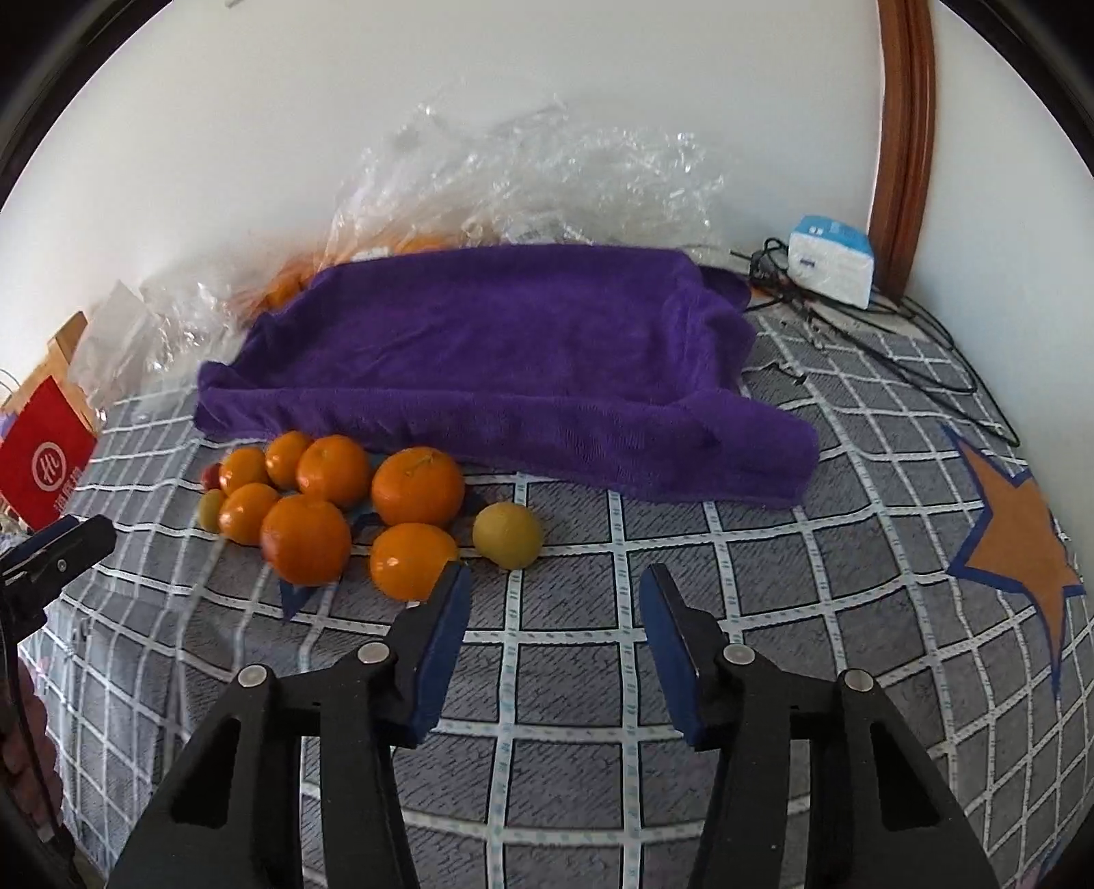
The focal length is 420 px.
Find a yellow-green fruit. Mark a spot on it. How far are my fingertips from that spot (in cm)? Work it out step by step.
Where the fingertips would meet: pixel (558, 582), depth ≈ 12.9 cm
Yellow-green fruit: pixel (507, 532), depth ≈ 16.0 cm
Forward = object depth - fingertip depth = 16.0 - 12.9 = 3.1 cm
Right of the fingertips ≈ -2.0 cm
Down from the fingertips ≈ -1.1 cm
Distance = √(forward² + right² + down²) = √(3.1² + (-2.0)² + (-1.1)²) = 3.8 cm
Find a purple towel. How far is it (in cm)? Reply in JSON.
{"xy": [590, 365], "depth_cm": 24.7}
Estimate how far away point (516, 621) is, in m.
0.152
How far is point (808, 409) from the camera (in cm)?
20.5
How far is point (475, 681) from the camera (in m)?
0.135
